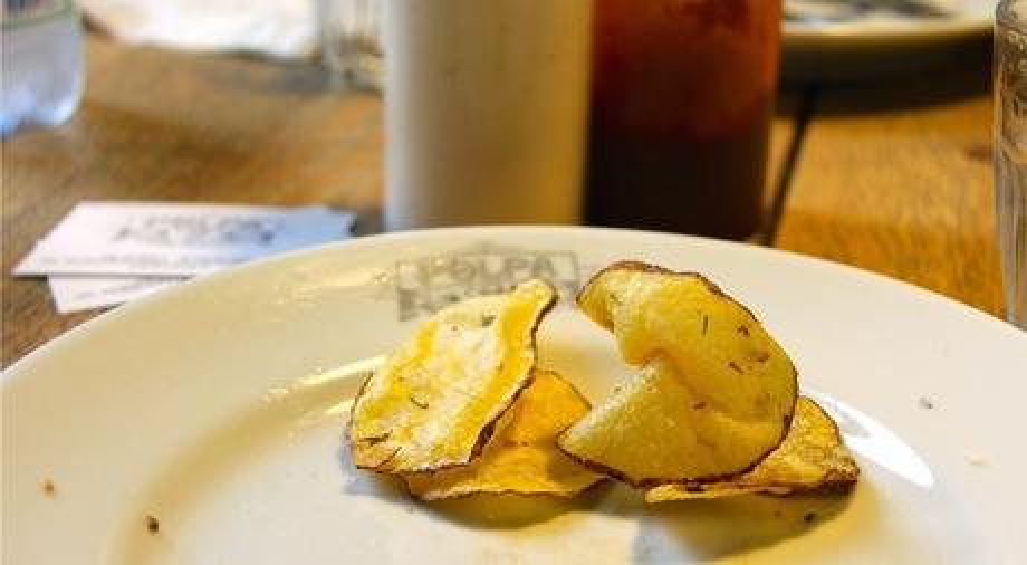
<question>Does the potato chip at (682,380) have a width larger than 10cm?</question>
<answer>no</answer>
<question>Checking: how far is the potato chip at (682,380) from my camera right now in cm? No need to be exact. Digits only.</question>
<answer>39</answer>
